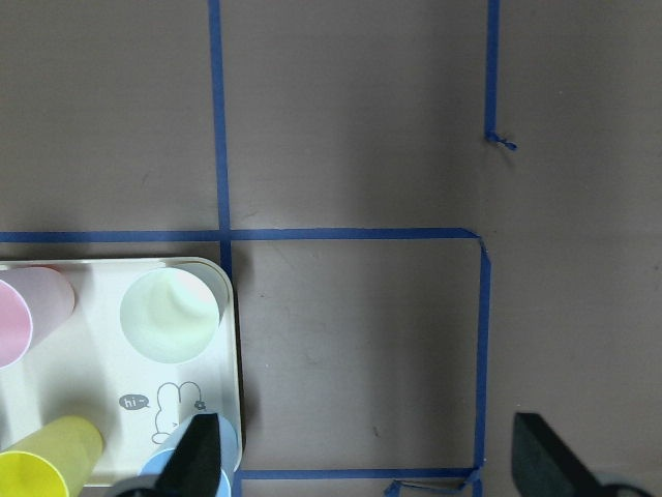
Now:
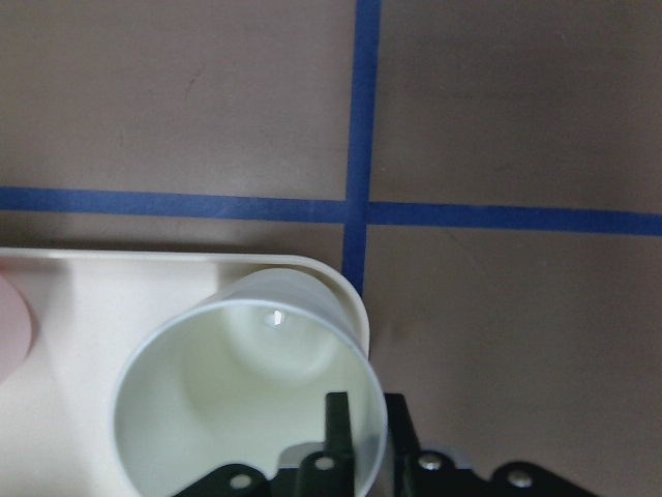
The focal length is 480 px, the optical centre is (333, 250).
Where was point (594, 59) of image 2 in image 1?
[328, 158]
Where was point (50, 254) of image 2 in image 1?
[82, 261]
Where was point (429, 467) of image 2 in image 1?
on the gripper
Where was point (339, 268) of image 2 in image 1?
[220, 262]
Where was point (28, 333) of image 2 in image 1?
[73, 302]
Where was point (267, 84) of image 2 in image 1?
[179, 178]
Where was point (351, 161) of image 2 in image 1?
[220, 211]
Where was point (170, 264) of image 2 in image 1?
[138, 264]
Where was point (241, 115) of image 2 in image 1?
[168, 193]
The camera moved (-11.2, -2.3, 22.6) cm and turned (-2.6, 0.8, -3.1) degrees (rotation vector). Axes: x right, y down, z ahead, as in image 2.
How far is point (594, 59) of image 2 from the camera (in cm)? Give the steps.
Match in image 1: (328, 158)
Lens distortion: small
Without the rotation = (328, 158) rotated by (2.6, -0.8, 3.1) degrees = (327, 135)
Disparity in x = 327 − 594 = -267 px
Pixels from centre = 327 − 333 = -6 px
Depth = (focal length × move right − pixels from centre × move ahead) / disparity = (480 × (-11.2) − (-6) × 22.6) / (-267) = (-5376 − (-135.6)) / (-267) = -5240.4 / (-267) = 19.6 cm
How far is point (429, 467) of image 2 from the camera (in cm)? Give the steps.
Match in image 1: it moves with the camera, so can't triangulate
Depth by eye ≈ 11.1 cm
